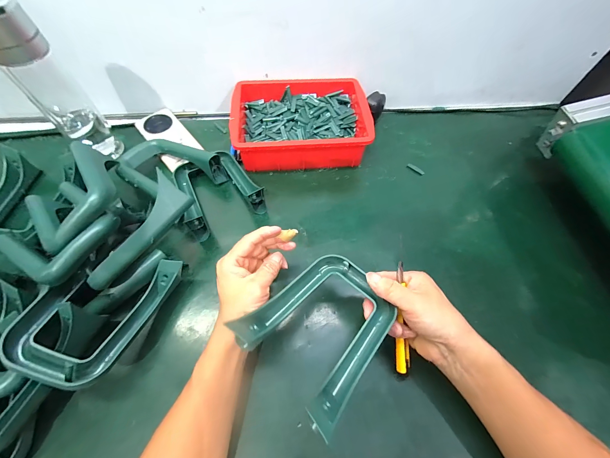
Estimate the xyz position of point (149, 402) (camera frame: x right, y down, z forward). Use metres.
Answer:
(-0.191, 0.213, 0.317)

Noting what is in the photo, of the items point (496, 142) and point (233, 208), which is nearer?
point (233, 208)

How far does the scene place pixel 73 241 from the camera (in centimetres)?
29.5

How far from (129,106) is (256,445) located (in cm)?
63.7

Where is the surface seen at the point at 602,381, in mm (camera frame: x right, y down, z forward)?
(383, 196, 333)

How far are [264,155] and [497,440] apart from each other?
488 mm

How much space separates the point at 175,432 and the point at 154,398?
0.330ft

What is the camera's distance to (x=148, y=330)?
1.139 feet

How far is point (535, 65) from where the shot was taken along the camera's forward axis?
1.775 ft

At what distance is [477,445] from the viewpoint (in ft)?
0.970

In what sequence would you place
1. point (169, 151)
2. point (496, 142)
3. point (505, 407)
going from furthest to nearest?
point (496, 142) → point (169, 151) → point (505, 407)

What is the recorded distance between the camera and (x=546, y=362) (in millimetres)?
335

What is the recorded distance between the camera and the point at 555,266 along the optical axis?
41.0 centimetres

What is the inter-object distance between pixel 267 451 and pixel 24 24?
59.7cm

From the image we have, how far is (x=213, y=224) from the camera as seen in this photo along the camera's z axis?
0.468 metres

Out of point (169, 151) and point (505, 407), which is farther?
point (169, 151)

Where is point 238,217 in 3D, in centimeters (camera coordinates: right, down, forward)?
(-12.3, -2.1, 47.9)

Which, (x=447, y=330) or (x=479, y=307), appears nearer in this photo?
(x=447, y=330)

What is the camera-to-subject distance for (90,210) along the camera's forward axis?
0.309 metres

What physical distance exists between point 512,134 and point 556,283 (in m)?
0.341

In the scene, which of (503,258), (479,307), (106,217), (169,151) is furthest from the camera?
(169,151)

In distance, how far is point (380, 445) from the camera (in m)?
0.291

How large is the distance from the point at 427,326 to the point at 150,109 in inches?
24.83
